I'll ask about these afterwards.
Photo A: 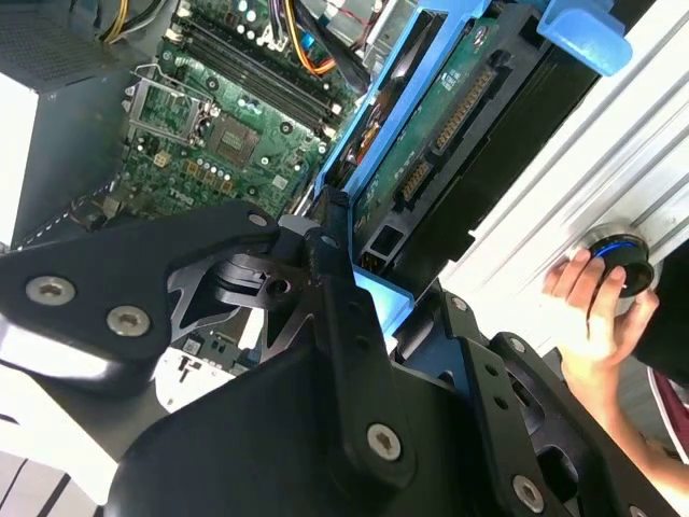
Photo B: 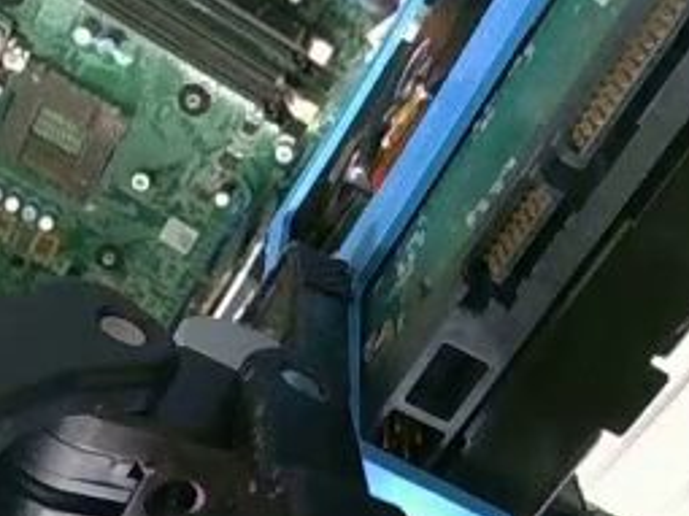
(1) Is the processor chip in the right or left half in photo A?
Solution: left
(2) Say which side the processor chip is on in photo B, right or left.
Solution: left
